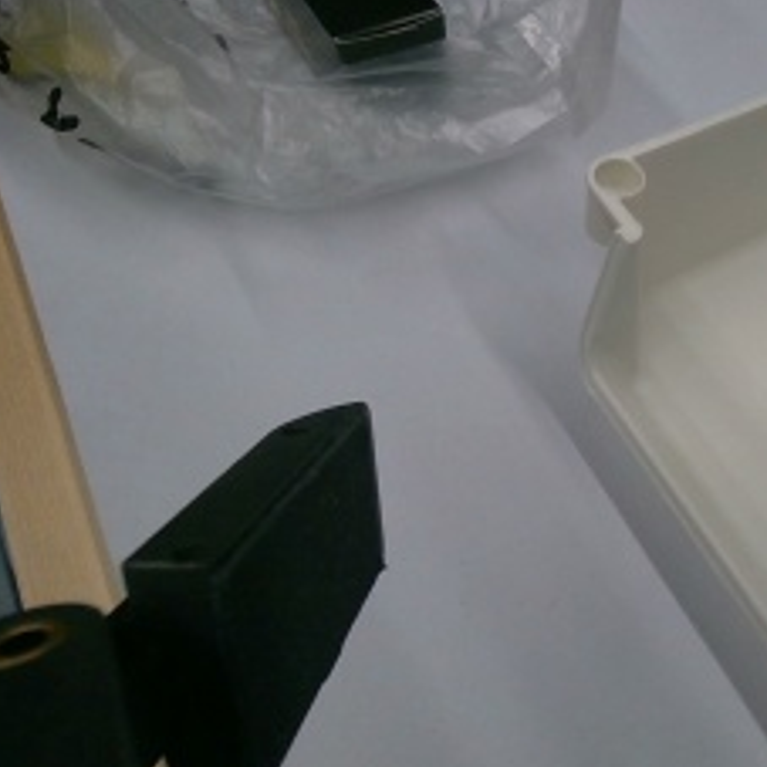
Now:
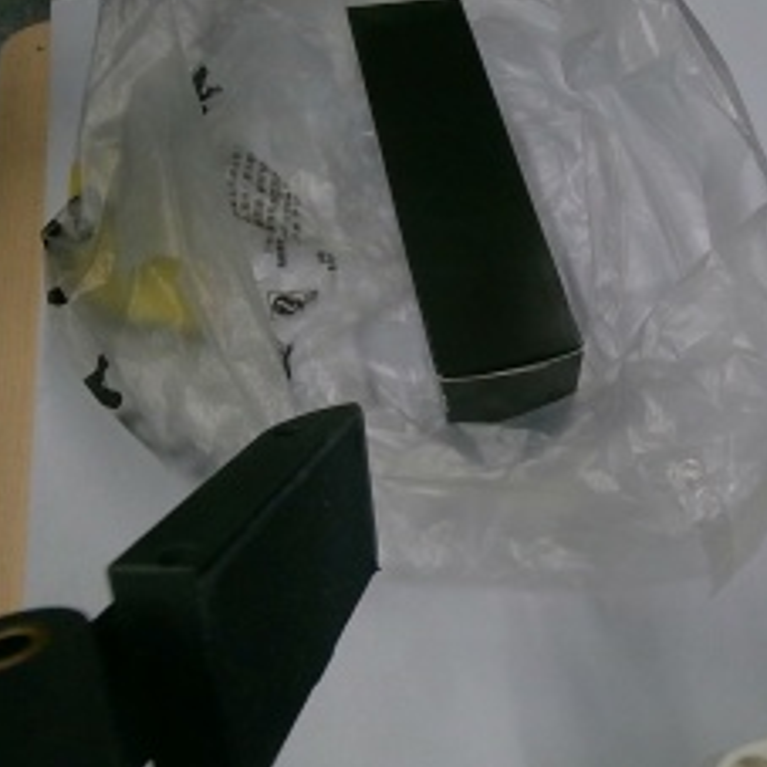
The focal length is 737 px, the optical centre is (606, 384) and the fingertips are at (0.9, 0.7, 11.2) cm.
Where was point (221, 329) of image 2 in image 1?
[150, 24]
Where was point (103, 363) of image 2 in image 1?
[55, 96]
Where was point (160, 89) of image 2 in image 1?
out of view
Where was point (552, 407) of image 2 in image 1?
[427, 46]
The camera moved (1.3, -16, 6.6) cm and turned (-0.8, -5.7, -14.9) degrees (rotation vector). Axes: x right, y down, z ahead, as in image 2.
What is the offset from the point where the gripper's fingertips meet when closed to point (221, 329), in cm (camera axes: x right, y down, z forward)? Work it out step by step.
In image 1: (150, 24)
Lens distortion: small
Without the rotation = (150, 24) rotated by (0.8, 5.7, 14.9) degrees = (344, -63)
Disparity in y = -63 − 329 = -392 px
Pixels from centre = -63 − 384 = -447 px
Depth = (focal length × move down − pixels from centre × move ahead) ÷ disparity = (737 × (-16) − (-447) × 6.6) ÷ (-392) = (-11792 − (-2950.2)) ÷ (-392) = -8841.8 ÷ (-392) = 22.6 cm
Right of the camera = (x − centre x) × depth ÷ focal length = (221 − 606) × 22.6 ÷ 737 = -11.8 cm
Down from the camera = (y − centre y) × depth ÷ focal length = (329 − 384) × 22.6 ÷ 737 = -1.7 cm
From the fingertips = (right, down, depth) − fingertips = (-11.8, -1.7, 22.6) − (0.9, 0.7, 11.2) = (-12.7, -2.4, 11.4) cm
Between the fingers? no
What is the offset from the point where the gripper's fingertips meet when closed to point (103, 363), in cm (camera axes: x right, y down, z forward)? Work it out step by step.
In image 1: (55, 96)
Lens distortion: small
Without the rotation = (55, 96) rotated by (0.8, 5.7, 14.9) degrees = (244, -14)
Disparity in y = -14 − 363 = -377 px
Pixels from centre = -14 − 384 = -398 px
Depth = (focal length × move down − pixels from centre × move ahead) ÷ disparity = (737 × (-16) − (-398) × 6.6) ÷ (-377) = (-11792 − (-2626.8)) ÷ (-377) = -9165.2 ÷ (-377) = 24.3 cm
Right of the camera ≈ -16.8 cm
Down from the camera ≈ -0.7 cm
From the fingertips = (right, down, depth) − fingertips = (-16.8, -0.7, 24.3) − (0.9, 0.7, 11.2) = (-17.7, -1.4, 13.1) cm
Between the fingers? no
